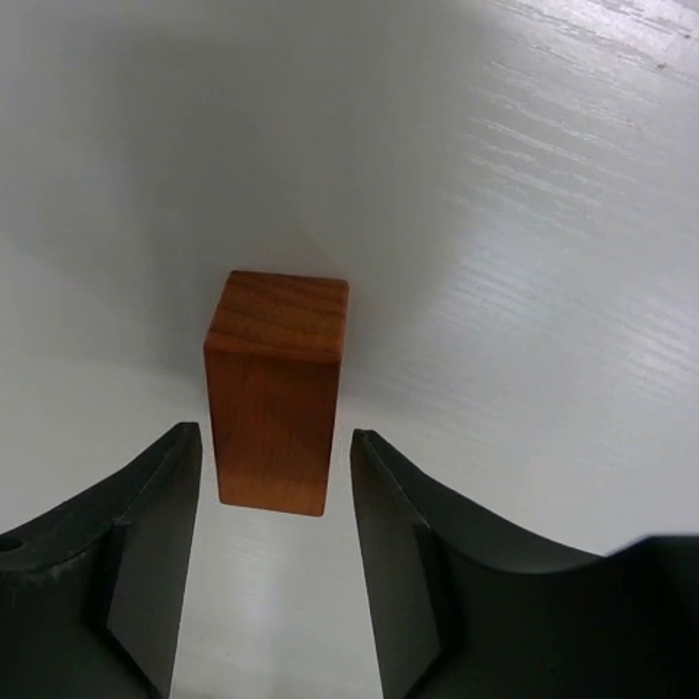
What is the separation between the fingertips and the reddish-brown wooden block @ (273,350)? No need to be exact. Something like 0.04 m.
